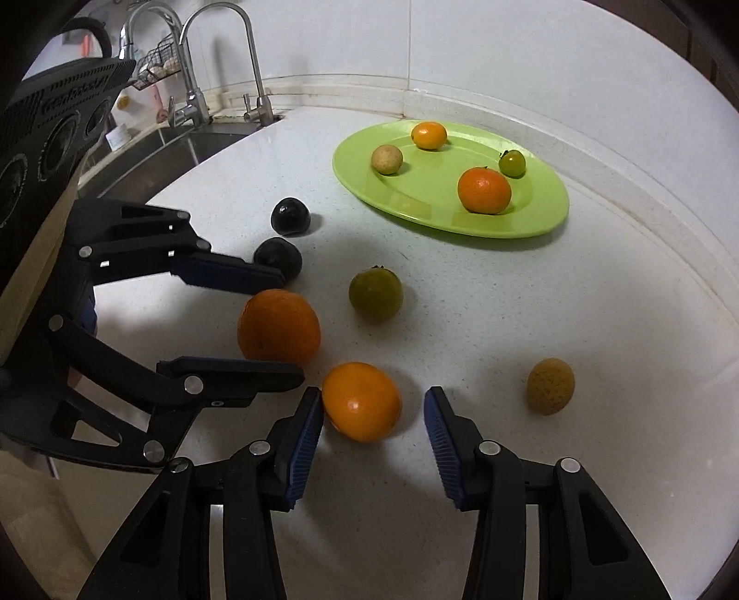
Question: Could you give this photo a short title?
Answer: Sorting fruit on a kitchen counter

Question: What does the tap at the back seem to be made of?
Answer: It looks like shiny, silvery metal.

Question: Tell me whether the plate at <416, 217> is closer to the camera than the surface at <378, 309>.
Answer: nope

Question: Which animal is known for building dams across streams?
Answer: The beaver

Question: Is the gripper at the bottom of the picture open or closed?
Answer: It is open, with a clear gap between its two fingers.

Question: What's the depth of the surface at <386, 546> in this frame? No need to be exact.
Answer: It's about 93 mm away.

